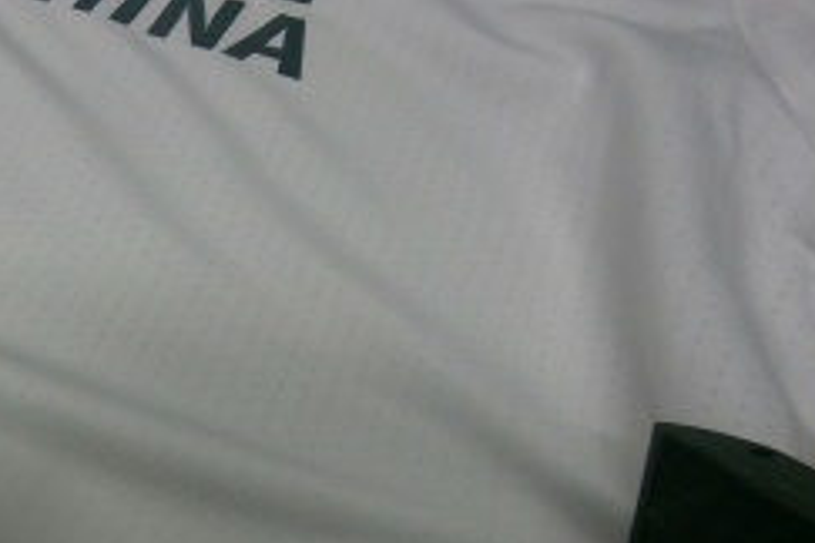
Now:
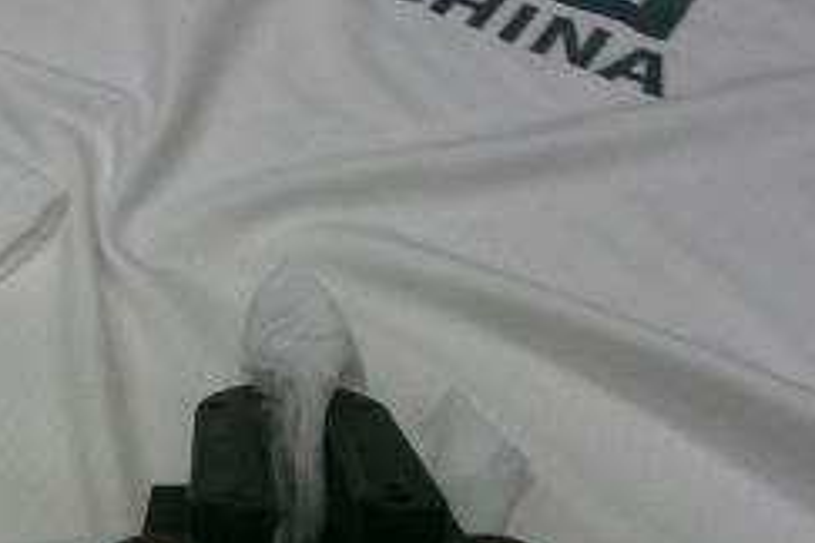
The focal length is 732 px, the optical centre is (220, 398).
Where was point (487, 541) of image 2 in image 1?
on the gripper
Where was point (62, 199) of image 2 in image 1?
out of view
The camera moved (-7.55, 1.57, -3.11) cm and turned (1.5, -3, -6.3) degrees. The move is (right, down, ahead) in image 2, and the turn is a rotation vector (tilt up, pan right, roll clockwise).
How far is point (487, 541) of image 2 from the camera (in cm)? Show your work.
In image 1: it moves with the camera, so can't triangulate
Estimated depth ~ 7.5 cm
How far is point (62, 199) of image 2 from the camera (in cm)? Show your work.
In image 1: out of view, so can't triangulate
Estimated depth ~ 16.1 cm
